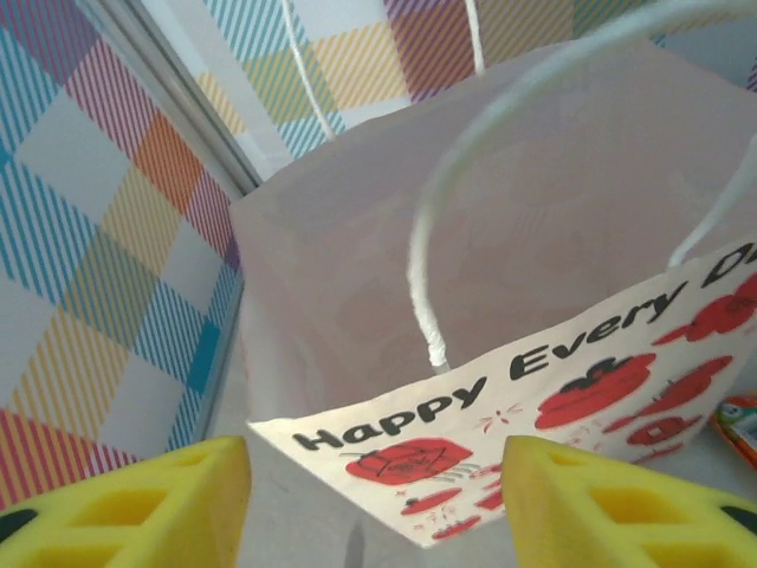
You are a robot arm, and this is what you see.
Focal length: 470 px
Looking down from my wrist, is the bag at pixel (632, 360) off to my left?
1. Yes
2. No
2
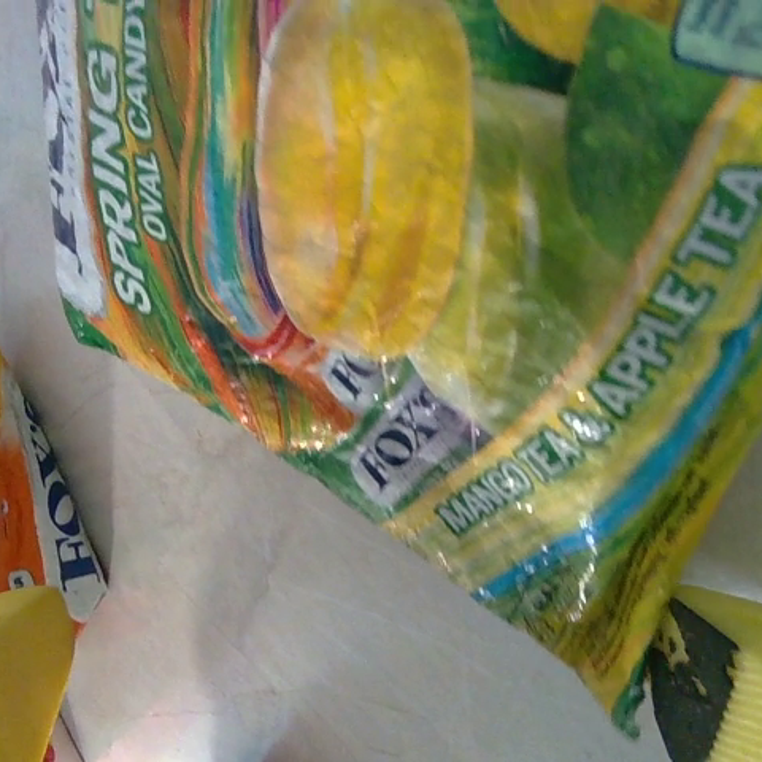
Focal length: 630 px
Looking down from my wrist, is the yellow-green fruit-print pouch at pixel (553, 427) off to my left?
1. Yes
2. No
2
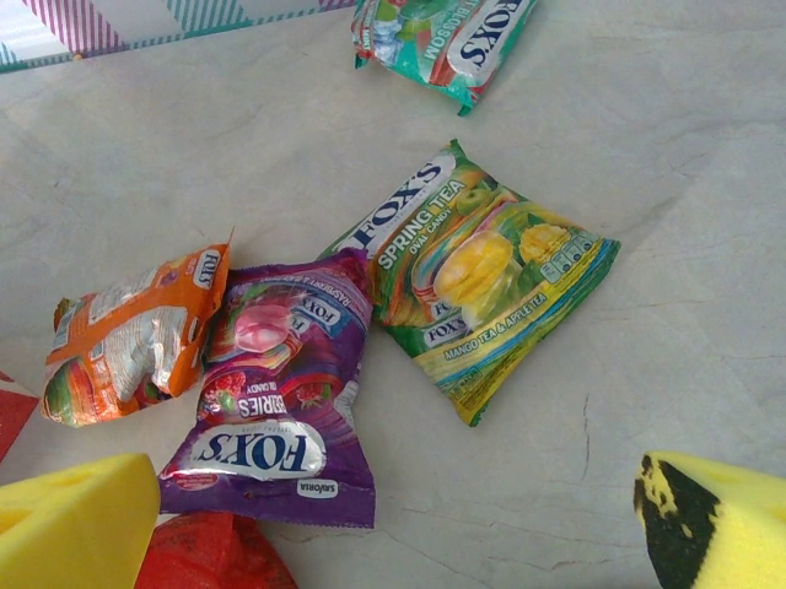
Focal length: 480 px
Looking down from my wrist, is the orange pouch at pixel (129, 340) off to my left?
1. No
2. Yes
2
